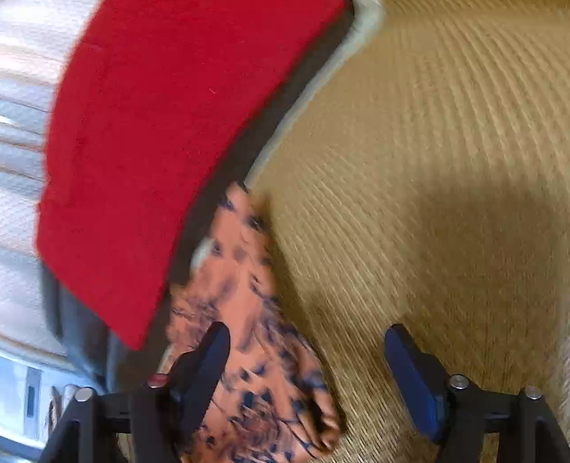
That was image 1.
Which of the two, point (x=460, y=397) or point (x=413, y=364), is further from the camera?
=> Point (x=413, y=364)
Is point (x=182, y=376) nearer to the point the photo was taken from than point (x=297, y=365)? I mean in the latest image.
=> Yes
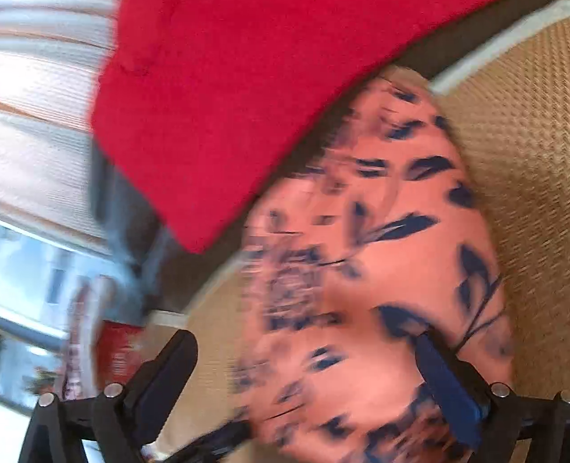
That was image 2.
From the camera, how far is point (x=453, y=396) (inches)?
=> Approx. 2.7 in
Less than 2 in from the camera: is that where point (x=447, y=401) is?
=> No
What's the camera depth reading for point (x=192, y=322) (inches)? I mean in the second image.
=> Approx. 29.2 in
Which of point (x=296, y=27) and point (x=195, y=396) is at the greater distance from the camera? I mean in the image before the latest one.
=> Point (x=296, y=27)
